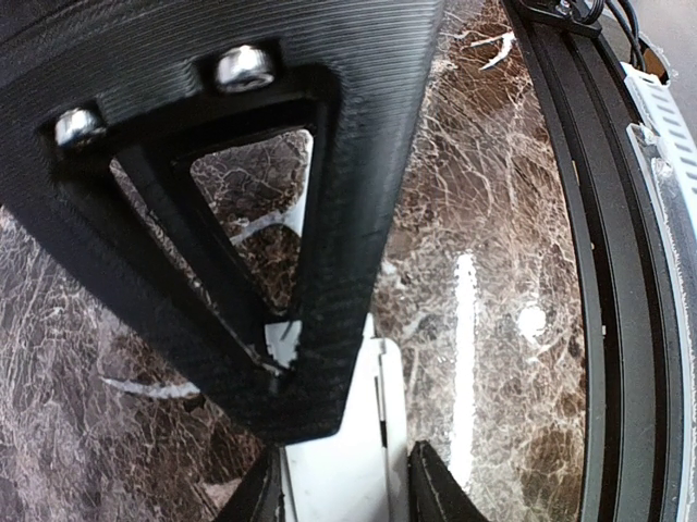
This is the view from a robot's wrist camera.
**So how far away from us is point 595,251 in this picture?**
About 13.5 cm

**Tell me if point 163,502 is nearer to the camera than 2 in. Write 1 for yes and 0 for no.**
0

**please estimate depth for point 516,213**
About 14.0 cm

